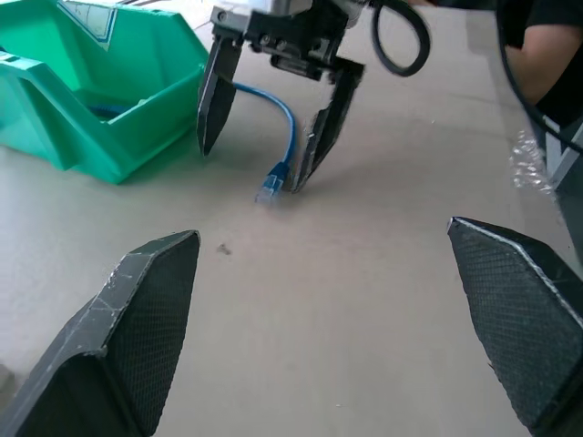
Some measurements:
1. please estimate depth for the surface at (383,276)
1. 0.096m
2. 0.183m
2
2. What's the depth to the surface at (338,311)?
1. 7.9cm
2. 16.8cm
2
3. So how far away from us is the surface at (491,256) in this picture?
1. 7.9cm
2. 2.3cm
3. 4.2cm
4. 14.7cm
1
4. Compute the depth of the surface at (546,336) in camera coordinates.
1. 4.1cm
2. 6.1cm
2
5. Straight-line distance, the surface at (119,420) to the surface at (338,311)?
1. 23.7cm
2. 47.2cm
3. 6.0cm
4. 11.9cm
4
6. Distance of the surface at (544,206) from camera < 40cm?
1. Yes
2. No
1
